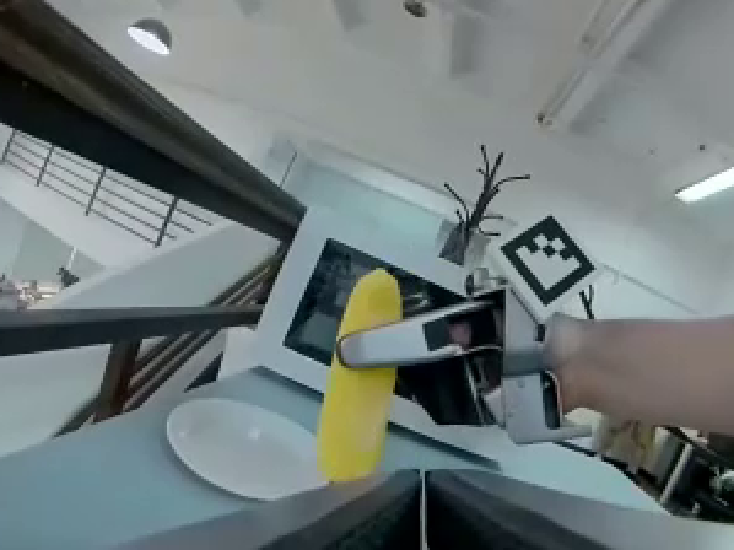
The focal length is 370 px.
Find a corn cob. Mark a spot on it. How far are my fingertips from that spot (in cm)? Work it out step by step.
Where the fingertips would meet: pixel (444, 464), depth: about 11.0 cm
Corn cob: pixel (354, 384), depth: about 25.3 cm
Ahead = object depth - fingertip depth = 25.3 - 11.0 = 14.3 cm
Right of the fingertips: about -5.3 cm
Down from the fingertips: about 1.0 cm
Distance = sqrt(ahead^2 + right^2 + down^2) = sqrt(14.3^2 + (-5.3)^2 + 1.0^2) = 15.3 cm
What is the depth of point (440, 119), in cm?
408.5
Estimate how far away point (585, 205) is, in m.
4.016
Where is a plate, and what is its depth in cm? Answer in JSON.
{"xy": [241, 450], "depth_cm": 28.6}
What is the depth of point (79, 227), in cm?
408.1
